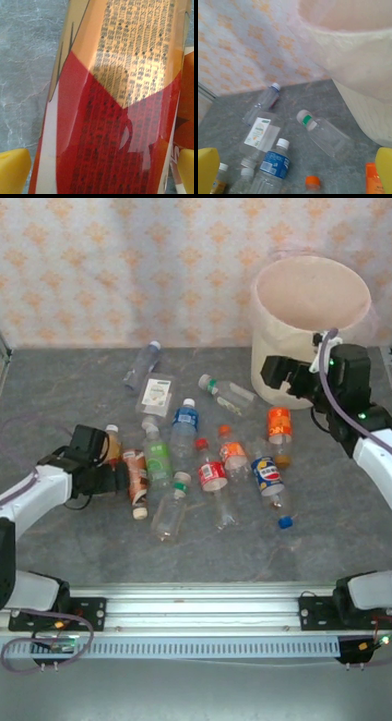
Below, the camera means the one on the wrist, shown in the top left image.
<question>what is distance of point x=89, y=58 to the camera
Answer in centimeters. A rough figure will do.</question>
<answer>~6 centimeters.</answer>
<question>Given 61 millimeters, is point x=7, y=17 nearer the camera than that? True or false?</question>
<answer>False.</answer>
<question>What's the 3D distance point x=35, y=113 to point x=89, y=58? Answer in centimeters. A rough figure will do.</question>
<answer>~8 centimeters.</answer>
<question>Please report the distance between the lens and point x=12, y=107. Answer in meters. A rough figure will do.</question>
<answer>~0.12 meters.</answer>
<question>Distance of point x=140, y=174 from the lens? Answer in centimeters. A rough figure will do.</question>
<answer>~6 centimeters.</answer>
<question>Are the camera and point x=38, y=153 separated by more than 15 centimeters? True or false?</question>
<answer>False.</answer>
